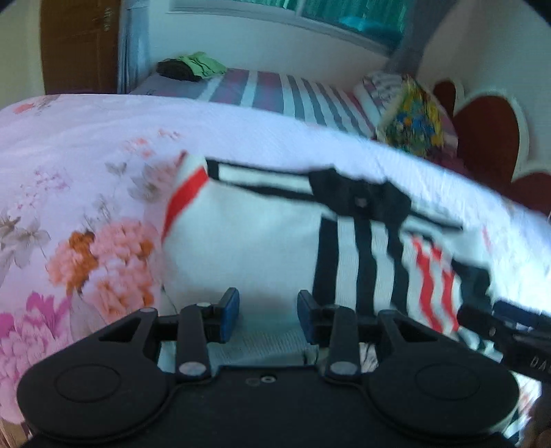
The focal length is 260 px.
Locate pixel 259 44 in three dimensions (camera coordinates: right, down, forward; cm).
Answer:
(-6.3, -121.5, 132.2)

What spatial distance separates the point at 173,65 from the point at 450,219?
140.7 cm

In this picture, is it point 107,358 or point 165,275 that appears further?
point 165,275

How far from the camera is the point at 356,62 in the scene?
140.4cm

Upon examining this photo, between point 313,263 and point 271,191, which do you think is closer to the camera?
point 313,263

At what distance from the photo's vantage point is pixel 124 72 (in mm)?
1218

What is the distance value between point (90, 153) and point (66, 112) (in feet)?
0.61

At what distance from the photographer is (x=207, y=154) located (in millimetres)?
312

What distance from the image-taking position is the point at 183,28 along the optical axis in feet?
3.87

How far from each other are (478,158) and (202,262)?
1632 mm

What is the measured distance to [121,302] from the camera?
170 millimetres

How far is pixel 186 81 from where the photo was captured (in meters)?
1.13

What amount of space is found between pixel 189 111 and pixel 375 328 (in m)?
0.41

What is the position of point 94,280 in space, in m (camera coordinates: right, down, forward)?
(-0.142, 0.036, 0.174)

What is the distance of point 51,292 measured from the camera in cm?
15.2

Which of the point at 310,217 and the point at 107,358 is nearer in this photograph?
the point at 107,358

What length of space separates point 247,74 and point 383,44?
1003 millimetres

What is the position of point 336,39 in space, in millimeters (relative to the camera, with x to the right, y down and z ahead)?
(441, -1285, 1297)

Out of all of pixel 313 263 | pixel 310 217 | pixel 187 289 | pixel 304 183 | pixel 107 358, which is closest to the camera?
pixel 107 358

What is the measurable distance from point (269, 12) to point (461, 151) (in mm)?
1484

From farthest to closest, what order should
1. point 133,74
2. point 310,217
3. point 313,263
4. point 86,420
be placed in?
point 133,74 > point 310,217 > point 313,263 > point 86,420

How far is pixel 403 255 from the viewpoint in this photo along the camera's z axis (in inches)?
9.17

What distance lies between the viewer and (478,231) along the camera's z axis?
0.30 meters
